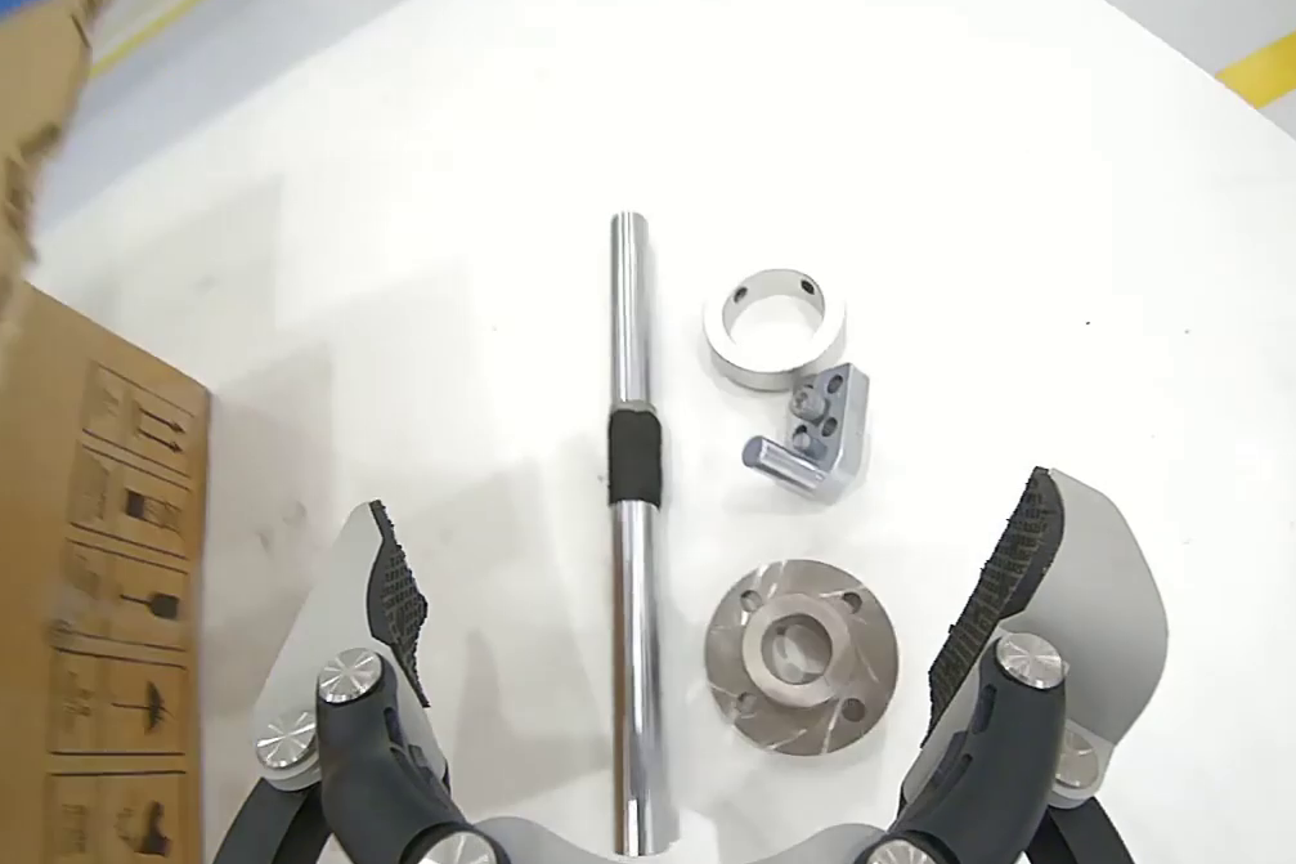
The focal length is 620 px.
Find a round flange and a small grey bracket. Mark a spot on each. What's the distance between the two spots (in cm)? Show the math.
Round flange: at (801, 643), depth: about 17.6 cm
Small grey bracket: at (819, 459), depth: about 19.2 cm
Offset in the image plane: about 5.3 cm
Depth offset = 19.2 - 17.6 = 1.6 cm
Distance = sqrt(offset in the image plane^2 + depth offset^2) = sqrt(5.3^2 + 1.6^2) = 5.5 cm
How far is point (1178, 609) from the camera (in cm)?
16.7
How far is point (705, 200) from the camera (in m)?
0.26
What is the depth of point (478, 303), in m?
0.27
